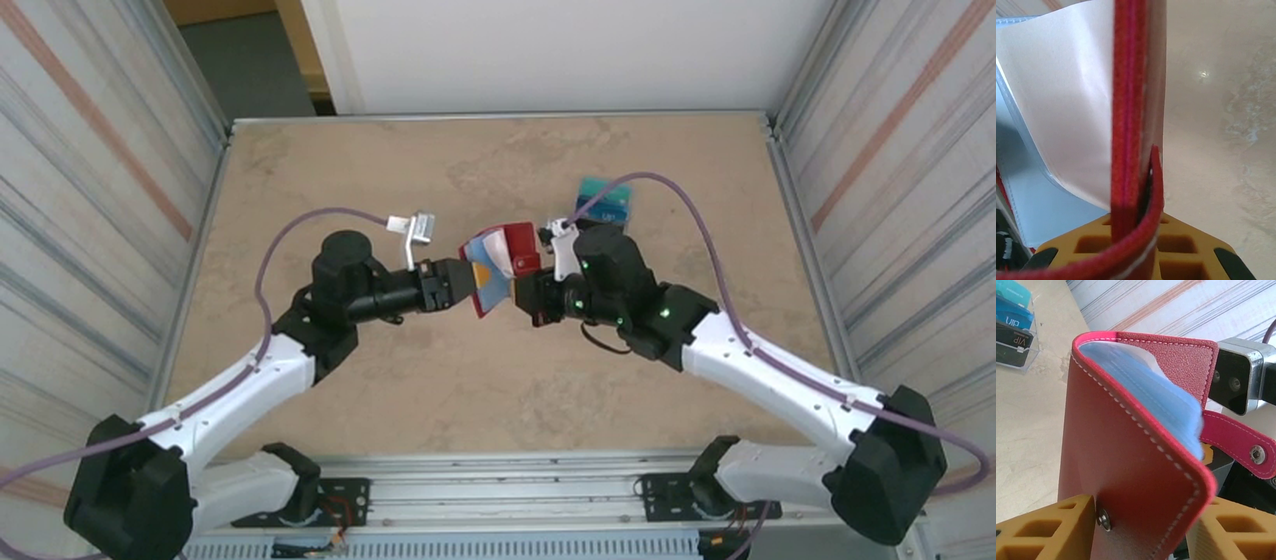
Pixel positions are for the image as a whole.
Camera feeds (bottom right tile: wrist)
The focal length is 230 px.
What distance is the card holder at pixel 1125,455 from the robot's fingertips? Estimated at 3.5 cm.
